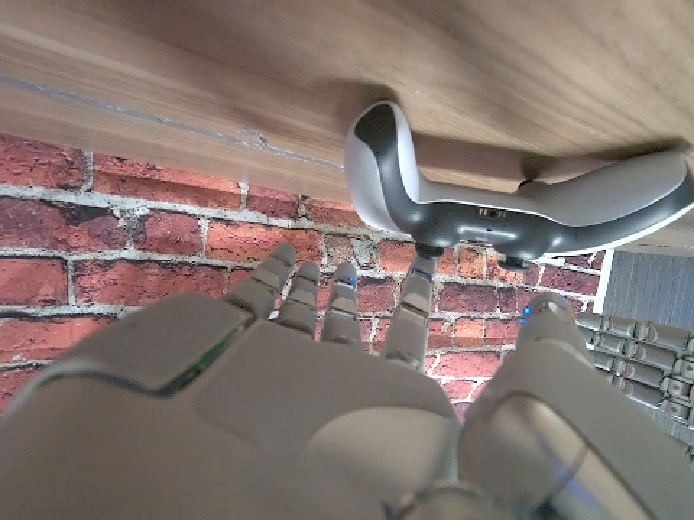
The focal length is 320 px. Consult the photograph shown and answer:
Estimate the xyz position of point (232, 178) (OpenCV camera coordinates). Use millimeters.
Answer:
(-163, -108, 485)

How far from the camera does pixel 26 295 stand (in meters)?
0.447

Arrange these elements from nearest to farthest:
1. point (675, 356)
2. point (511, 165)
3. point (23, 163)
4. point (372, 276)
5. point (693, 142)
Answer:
point (693, 142) → point (511, 165) → point (675, 356) → point (23, 163) → point (372, 276)

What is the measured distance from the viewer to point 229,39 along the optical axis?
0.114 m

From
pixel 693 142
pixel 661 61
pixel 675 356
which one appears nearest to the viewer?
pixel 661 61

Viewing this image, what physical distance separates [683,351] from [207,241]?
0.588 m

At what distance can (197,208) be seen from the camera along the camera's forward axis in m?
0.500

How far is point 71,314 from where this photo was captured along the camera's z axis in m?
0.466

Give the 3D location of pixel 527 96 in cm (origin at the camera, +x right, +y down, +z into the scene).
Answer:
(6.5, -5.5, 11.3)

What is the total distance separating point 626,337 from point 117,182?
0.643 meters

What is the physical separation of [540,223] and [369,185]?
3.47 inches

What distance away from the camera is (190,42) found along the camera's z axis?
4.74 inches

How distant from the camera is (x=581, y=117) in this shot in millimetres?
121

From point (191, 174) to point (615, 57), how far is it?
20.12 inches

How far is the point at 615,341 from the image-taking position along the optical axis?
0.323m

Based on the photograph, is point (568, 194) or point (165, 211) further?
point (165, 211)

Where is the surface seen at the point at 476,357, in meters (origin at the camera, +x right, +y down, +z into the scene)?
(0.290, 0.201, 0.686)

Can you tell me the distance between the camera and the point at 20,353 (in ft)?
1.489

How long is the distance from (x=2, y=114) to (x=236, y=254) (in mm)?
272

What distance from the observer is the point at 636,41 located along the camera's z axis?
3.04 inches

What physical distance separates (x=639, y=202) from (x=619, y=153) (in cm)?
2.9

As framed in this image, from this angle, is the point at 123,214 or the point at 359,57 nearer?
the point at 359,57
